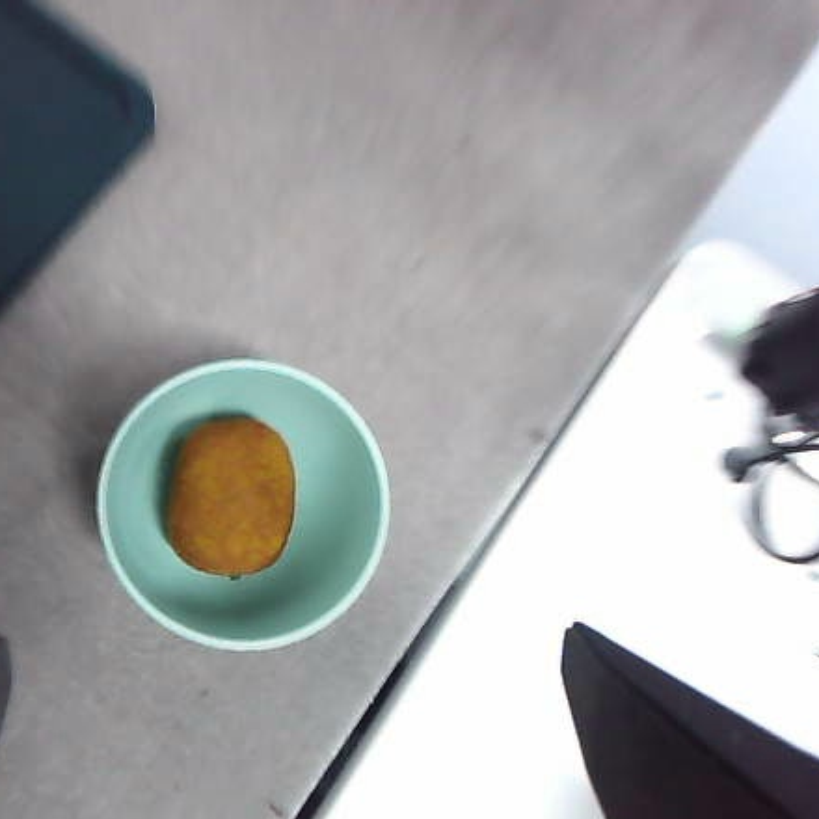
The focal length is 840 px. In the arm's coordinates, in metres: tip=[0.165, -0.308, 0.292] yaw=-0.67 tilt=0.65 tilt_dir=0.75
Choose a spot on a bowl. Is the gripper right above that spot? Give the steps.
Bowl: pixel (131, 542)
Where the gripper would land: (229, 683)
Gap right in the picture ≈ -0.044 m
Gap up in the picture ≈ 0.059 m
Picture right, in the arm's axes = (cos(yaw), sin(yaw)) = (cos(-0.67), sin(-0.67)) = (0.784, -0.621)
Picture up, in the arm's axes = (-sin(yaw), cos(yaw)) = (0.621, 0.784)
Move = gap right × picture right + gap up × picture up = -0.044 × (0.784, -0.621) + 0.059 × (0.621, 0.784) = (0.002, 0.074) m
Target = tip + move = (0.165, -0.308) + (0.002, 0.074) = (0.167, -0.234) m
Distance to move = √(0.002² + 0.074²) = 0.074 m
Lined up (within 0.02 m)? 0.074 ≥ 0.02, so no
